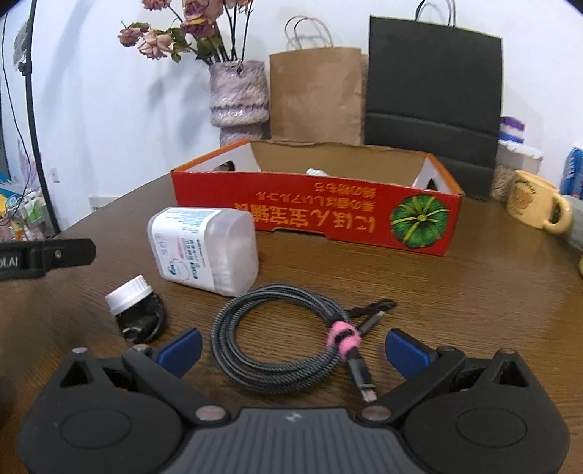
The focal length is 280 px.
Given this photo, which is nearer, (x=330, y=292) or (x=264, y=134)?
(x=330, y=292)

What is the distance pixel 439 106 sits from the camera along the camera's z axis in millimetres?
417

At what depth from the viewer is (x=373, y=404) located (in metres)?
0.057

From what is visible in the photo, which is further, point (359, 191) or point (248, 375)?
point (359, 191)

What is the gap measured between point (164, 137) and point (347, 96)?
0.589 metres

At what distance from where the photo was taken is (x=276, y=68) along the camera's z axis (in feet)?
1.827

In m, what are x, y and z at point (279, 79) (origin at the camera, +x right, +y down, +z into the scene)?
(-0.027, -0.355, 0.564)

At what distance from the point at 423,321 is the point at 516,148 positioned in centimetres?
43.6

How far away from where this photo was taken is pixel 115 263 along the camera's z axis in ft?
0.903

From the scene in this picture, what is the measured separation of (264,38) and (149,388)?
73.1 centimetres

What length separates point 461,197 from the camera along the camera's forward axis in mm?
237

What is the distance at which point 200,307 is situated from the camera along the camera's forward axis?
0.700 feet

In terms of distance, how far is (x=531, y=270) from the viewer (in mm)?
245

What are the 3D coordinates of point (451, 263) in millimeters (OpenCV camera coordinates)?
(168, 25, 261)

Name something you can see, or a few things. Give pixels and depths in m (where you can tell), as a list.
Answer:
- tub (205, 250): 0.201 m
- open red cardboard box (317, 214): 0.294 m
- pink strap (341, 339): 0.159 m
- coiled braided cable (279, 339)
- yellow mug (537, 206)
- white cap (129, 295): 0.190 m

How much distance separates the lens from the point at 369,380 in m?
0.134

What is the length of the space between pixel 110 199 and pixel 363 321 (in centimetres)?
119.1

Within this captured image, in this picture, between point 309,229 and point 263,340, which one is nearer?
point 263,340
